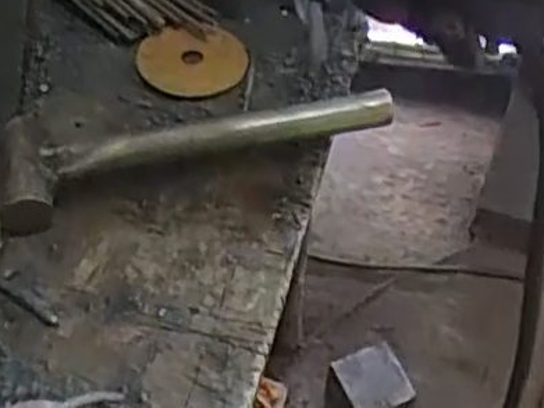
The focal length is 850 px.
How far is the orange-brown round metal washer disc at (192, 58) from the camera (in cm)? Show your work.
Opposite edges: (134, 63), (248, 62)
Actual size: about 8.0 cm
Size in the image = sqrt((248 - 134)^2 + (63 - 62)^2) = 114 px
Depth = focal length * actual size / size in the image = 850 * 8.0 / 114 = 59.6 cm
